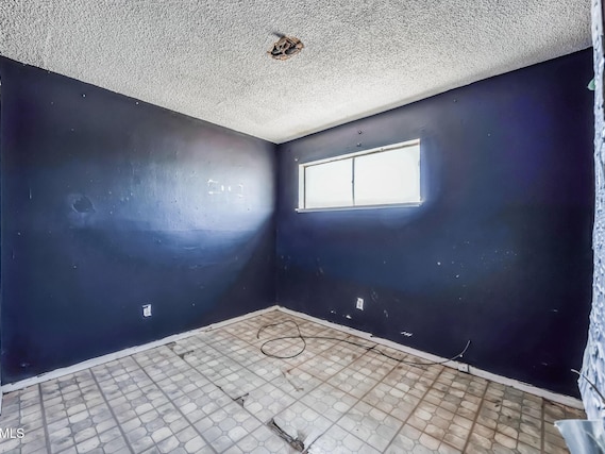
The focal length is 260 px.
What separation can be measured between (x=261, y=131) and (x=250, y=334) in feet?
7.89

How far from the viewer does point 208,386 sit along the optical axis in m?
1.87

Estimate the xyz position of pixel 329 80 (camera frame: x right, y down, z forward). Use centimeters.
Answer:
(21, -119, 213)

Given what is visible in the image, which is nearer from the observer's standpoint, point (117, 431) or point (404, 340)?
point (117, 431)

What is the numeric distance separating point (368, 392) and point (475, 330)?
1.02m

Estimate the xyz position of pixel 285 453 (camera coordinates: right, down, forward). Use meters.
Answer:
(-0.09, 1.16, 1.34)

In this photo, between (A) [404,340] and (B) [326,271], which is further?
(B) [326,271]

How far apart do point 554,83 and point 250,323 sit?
342 cm

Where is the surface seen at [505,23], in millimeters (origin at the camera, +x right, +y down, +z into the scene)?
(1161, -1169, 1565)

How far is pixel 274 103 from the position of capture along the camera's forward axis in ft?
8.25

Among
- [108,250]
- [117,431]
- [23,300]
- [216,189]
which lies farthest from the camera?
[216,189]

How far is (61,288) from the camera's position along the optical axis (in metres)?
1.95

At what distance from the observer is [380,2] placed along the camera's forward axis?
1.40 m

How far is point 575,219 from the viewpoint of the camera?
1.82 meters

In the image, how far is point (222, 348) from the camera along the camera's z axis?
2.46 meters

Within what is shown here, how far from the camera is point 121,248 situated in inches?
89.7

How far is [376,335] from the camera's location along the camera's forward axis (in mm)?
2715

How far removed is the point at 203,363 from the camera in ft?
7.18

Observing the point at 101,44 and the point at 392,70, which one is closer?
the point at 101,44

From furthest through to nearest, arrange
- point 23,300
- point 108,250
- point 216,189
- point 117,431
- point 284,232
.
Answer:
point 284,232 > point 216,189 > point 108,250 > point 23,300 > point 117,431

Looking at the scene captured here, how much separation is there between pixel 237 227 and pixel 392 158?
1932 mm

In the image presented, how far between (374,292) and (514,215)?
1336 mm

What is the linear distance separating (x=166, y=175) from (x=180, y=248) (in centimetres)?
75
